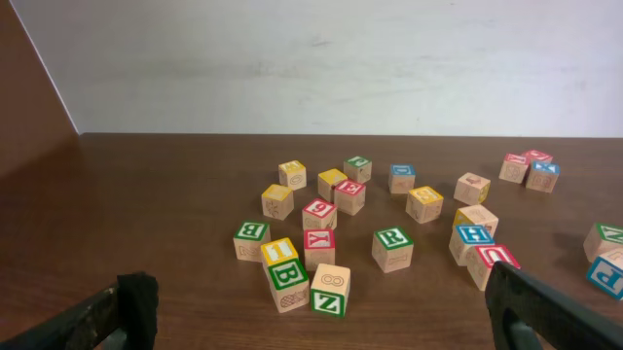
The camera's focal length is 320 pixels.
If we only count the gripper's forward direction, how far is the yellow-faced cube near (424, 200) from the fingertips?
The yellow-faced cube near (424, 200): 25.0 cm.
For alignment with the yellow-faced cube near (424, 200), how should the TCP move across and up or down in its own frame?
You'd move 13.3 cm to the right and 11.8 cm down.
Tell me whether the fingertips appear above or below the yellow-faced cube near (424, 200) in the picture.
In the picture, the fingertips are below the yellow-faced cube near (424, 200).
